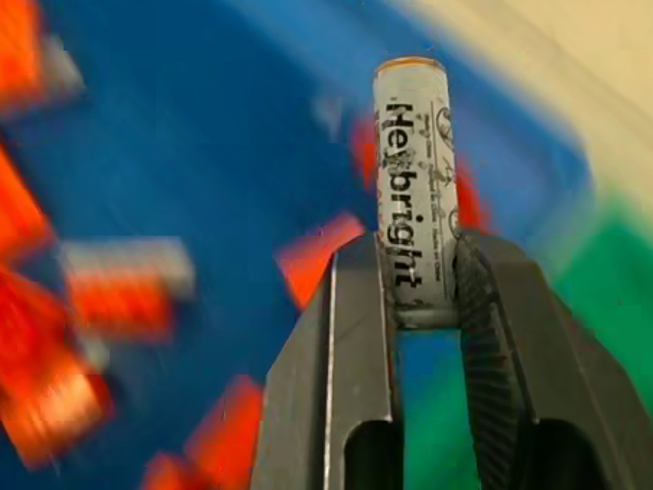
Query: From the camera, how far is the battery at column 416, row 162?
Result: 10 centimeters.
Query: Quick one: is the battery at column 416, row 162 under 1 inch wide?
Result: Yes.
